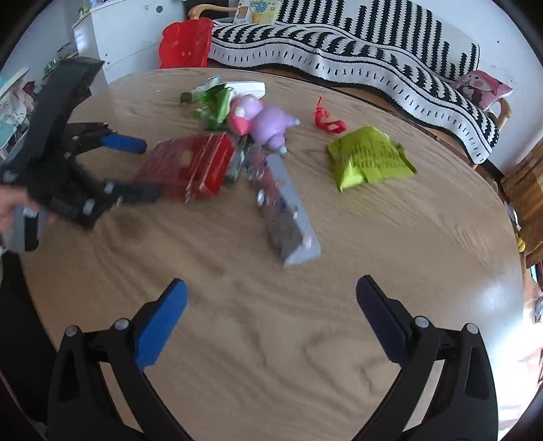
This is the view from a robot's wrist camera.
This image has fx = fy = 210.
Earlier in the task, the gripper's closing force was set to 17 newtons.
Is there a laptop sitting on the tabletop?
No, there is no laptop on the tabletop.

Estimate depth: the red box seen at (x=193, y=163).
Approx. 15.8 cm

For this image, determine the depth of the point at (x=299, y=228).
Approx. 13.4 cm

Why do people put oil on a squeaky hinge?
Oil reduces the friction between the moving metal parts, so the hinge turns smoothly and quietly.

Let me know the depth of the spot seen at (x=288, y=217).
Approx. 14.3 cm

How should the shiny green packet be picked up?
Pinch it gently by an edge so that the packet and whatever is inside don't get crushed.

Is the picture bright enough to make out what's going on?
Yes, the scene is brightly lit, with soft reflections showing on the tabletop.

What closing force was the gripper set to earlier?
It was set to 17 newtons.

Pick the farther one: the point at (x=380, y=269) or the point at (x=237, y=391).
The point at (x=380, y=269)

